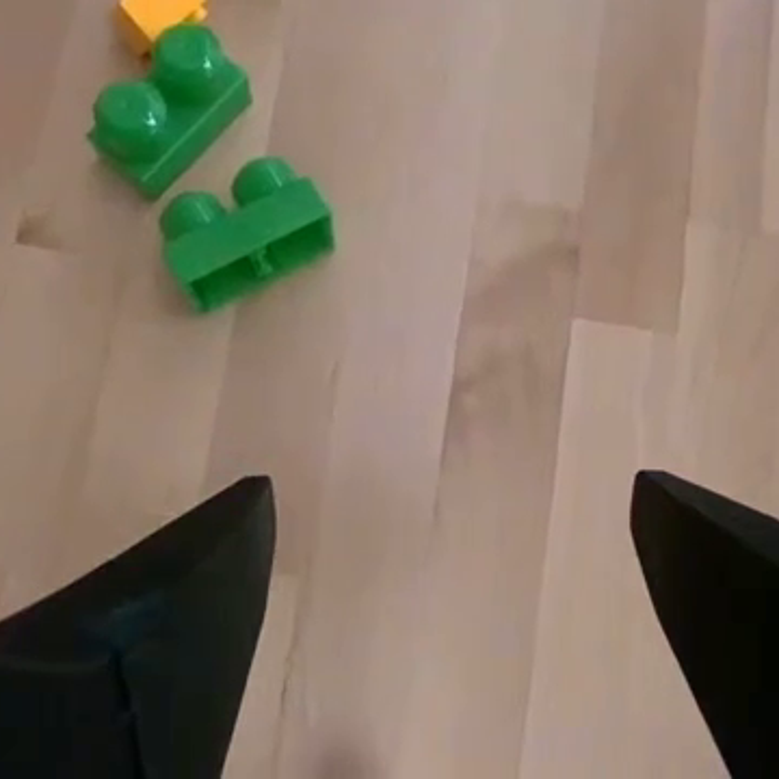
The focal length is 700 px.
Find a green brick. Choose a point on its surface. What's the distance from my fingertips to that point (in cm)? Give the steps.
Where the fingertips would meet: at (438, 510), depth ~ 10.9 cm
Green brick: at (161, 115), depth ~ 26.3 cm
Forward = object depth - fingertip depth = 26.3 - 10.9 = 15.4 cm
Right of the fingertips ~ -8.9 cm
Down from the fingertips ~ -12.2 cm
Distance = sqrt(forward**2 + right**2 + down**2) = sqrt(15.4**2 + (-8.9)**2 + (-12.2)**2) = 21.6 cm
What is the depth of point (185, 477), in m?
0.278
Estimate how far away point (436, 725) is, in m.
0.269
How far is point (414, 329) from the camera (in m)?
0.294
